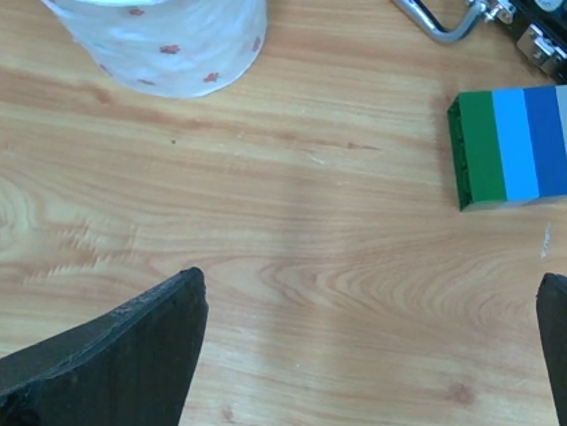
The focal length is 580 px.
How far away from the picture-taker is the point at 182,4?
259mm

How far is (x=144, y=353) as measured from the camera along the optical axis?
4.52 inches

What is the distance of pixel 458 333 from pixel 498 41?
0.603 ft

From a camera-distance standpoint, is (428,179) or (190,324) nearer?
(190,324)

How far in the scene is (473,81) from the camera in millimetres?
349

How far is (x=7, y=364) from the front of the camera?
0.09m

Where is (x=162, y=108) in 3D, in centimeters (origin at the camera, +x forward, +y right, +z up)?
(35.8, -6.9, 6.1)

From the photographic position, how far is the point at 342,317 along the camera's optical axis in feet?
1.09

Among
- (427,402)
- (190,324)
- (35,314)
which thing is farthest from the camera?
(35,314)

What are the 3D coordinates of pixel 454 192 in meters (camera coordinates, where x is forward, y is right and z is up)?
(0.339, 0.103, 0.013)

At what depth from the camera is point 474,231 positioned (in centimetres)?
33.5

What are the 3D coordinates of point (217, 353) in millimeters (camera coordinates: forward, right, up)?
(334, -35, -79)

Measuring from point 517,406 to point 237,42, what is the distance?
0.26 m

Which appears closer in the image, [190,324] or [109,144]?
[190,324]

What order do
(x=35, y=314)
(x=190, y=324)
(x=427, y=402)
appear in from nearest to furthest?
(x=190, y=324) < (x=427, y=402) < (x=35, y=314)

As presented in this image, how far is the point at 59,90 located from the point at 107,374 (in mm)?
299

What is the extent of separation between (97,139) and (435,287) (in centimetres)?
21.4

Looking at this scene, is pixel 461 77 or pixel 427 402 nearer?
pixel 427 402

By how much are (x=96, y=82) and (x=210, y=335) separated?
6.39 inches

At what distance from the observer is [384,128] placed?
34.8cm

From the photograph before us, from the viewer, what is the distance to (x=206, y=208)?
347 millimetres

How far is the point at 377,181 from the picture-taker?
1.126ft

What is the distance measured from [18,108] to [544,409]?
0.35 meters
